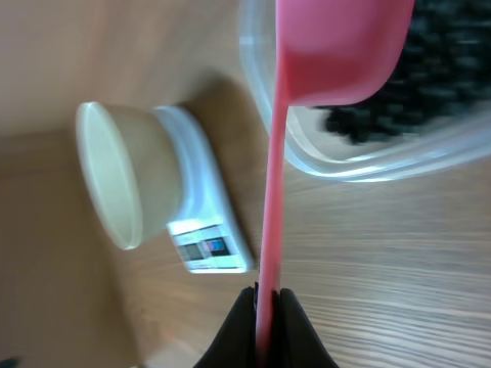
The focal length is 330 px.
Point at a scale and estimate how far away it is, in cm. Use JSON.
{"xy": [203, 228], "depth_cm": 40.1}
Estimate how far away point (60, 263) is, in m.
0.969
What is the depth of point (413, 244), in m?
0.219
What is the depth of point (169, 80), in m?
0.416
